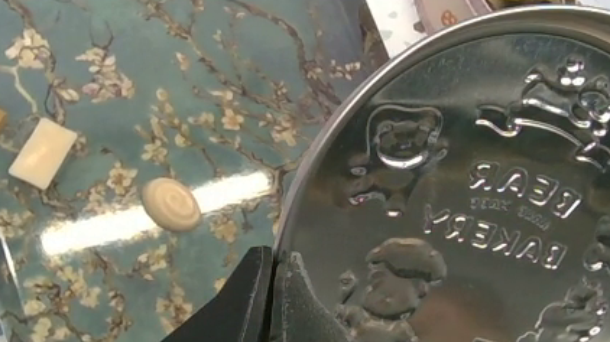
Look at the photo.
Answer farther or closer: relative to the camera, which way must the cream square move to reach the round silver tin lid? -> closer
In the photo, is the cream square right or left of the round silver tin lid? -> left
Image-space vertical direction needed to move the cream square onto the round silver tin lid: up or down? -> down
